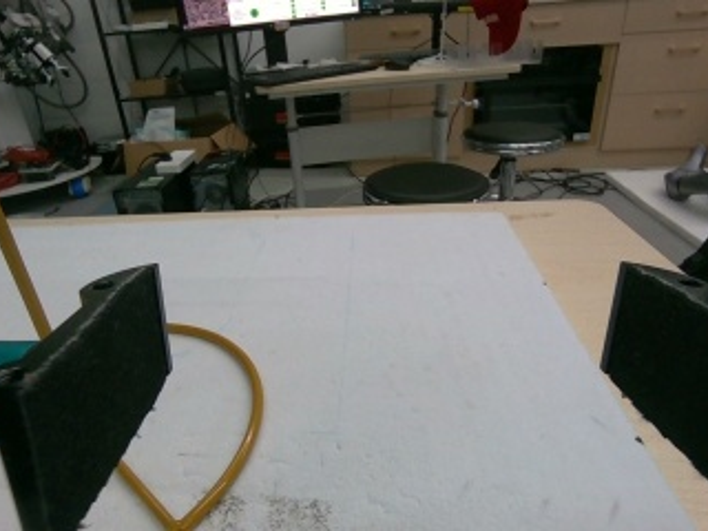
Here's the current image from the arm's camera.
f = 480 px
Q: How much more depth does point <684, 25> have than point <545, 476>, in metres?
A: about 2.15m
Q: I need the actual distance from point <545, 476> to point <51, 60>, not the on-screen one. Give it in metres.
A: about 3.21m
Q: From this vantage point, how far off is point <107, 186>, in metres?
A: about 2.82m
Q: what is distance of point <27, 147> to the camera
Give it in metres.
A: about 2.67m
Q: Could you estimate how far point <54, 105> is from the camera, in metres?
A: about 3.04m
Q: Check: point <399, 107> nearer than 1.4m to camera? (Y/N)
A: N
